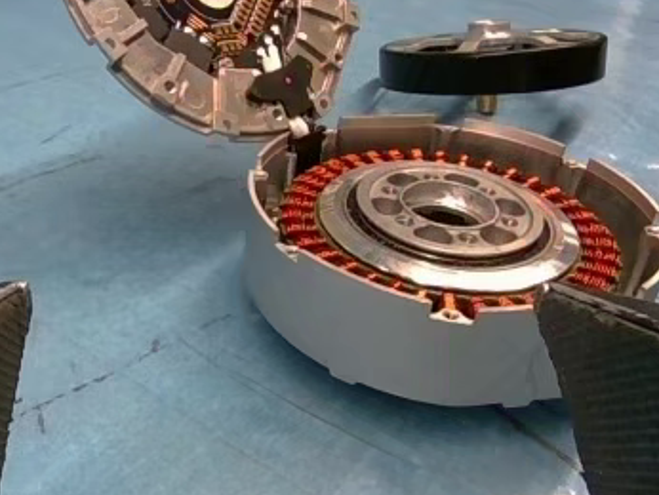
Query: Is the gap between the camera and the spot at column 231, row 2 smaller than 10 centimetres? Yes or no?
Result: No.
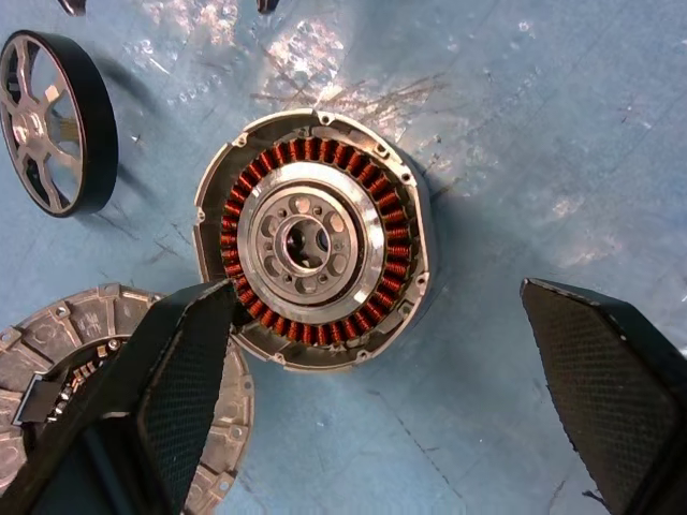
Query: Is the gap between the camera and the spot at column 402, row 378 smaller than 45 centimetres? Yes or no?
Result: Yes.
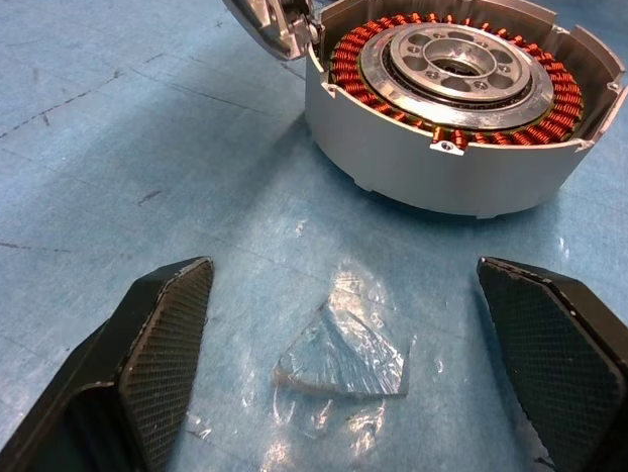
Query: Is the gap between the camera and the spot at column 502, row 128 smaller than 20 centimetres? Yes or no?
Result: Yes.
